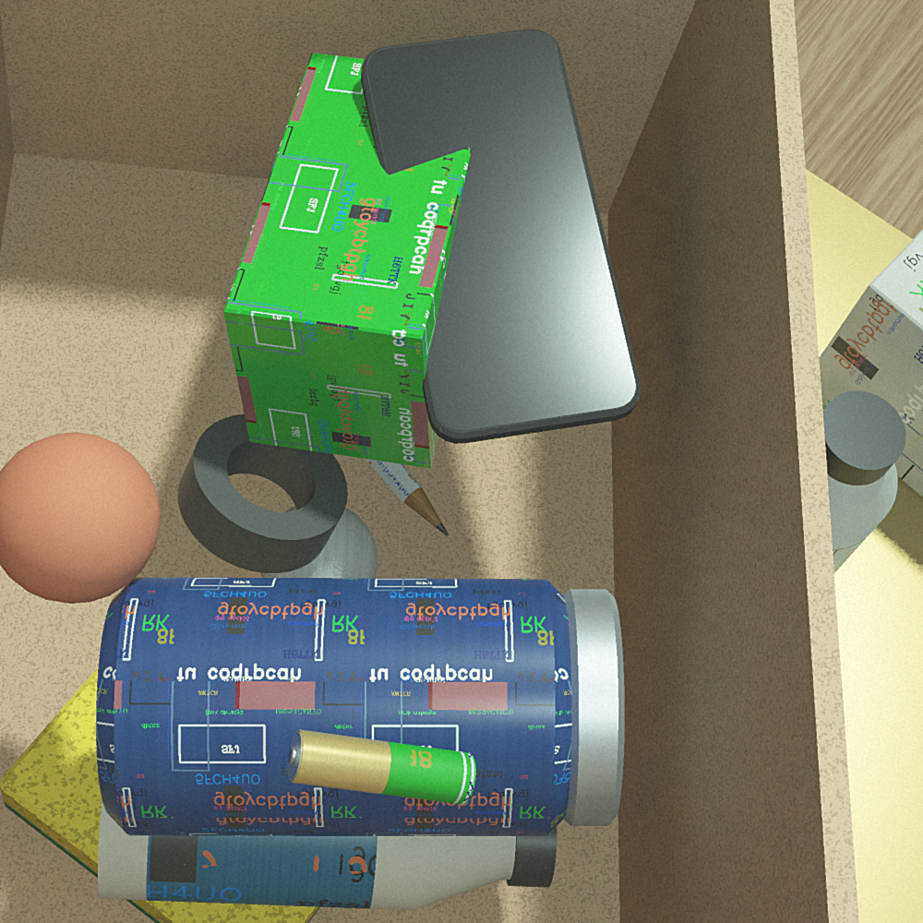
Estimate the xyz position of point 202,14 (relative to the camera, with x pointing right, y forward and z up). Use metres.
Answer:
(-0.093, 0.685, 0.161)

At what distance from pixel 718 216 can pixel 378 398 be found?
0.125 metres

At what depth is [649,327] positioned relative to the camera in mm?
703

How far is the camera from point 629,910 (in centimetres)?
65.8

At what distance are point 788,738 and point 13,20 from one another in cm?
39.0

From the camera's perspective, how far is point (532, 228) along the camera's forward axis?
627 mm

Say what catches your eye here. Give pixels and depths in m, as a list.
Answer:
- phone [511, 236]: 0.625 m

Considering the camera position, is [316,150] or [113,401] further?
[113,401]

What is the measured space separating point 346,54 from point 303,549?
19.1cm

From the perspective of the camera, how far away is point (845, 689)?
72.6 cm

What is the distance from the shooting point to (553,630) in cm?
54.1

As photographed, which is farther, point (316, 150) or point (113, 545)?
point (316, 150)

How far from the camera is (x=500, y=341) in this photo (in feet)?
2.010

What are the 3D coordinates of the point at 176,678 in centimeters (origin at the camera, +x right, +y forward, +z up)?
(-8.0, 53.2, -6.1)

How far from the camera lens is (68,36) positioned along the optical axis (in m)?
0.698

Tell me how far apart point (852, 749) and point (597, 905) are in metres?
0.119

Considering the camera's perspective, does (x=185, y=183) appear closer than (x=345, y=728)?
No

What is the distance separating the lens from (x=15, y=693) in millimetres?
672
